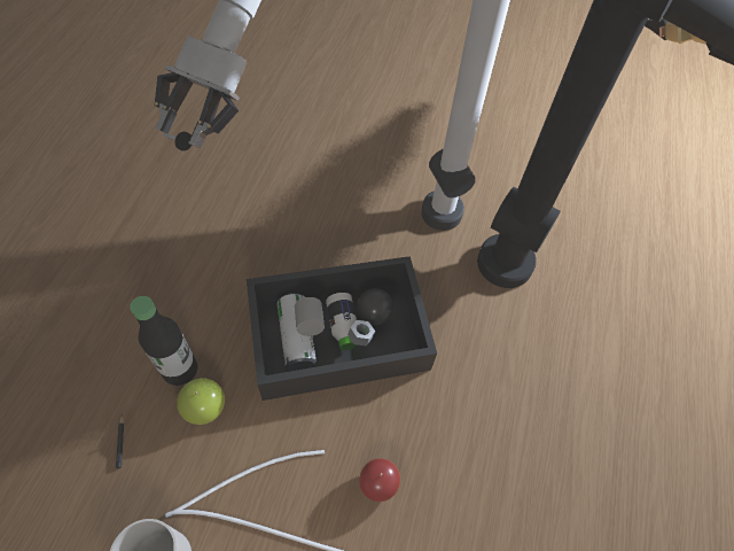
(1) how far away is the bottle at (341, 318) from the camera in this shot
No need to be exact.
Solution: 102 cm
(2) The spot at pixel (383, 134) and the can at (291, 339): distance? No need to be exact.
Solution: 58 cm
(3) From where this photo was taken, how far away is the can at (291, 339)? No need to be exact.
Solution: 99 cm
